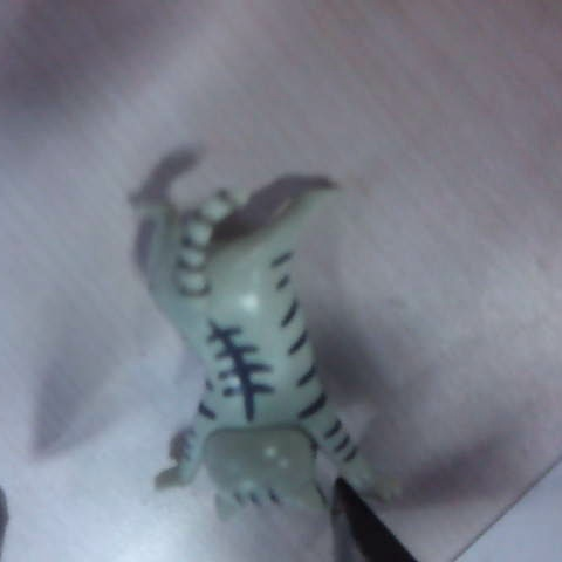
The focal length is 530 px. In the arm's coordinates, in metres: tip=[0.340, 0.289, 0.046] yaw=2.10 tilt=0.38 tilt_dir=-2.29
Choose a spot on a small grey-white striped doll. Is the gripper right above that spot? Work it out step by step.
Small grey-white striped doll: pixel (245, 375)
Where the gripper would land: (180, 466)
Error right in the picture ≈ 0.013 m
Error up in the picture ≈ 0.024 m
Picture right, in the arm's axes = (cos(yaw), sin(yaw)) = (cos(2.10), sin(2.10)) = (-0.505, 0.863)
Picture up, in the arm's axes = (-sin(yaw), cos(yaw)) = (-0.863, -0.505)
Move = error right · picture right + error up · picture up = 0.013 · (-0.505, 0.863) + 0.024 · (-0.863, -0.505) = (-0.027, -0.001) m
Goal = tip + move = (0.340, 0.289) + (-0.027, -0.001) = (0.313, 0.288) m
Length of the move = √((-0.027)² + (-0.001)²) = 0.027 m
Lined up (within 0.02 m)? 0.027 ≥ 0.02, so no
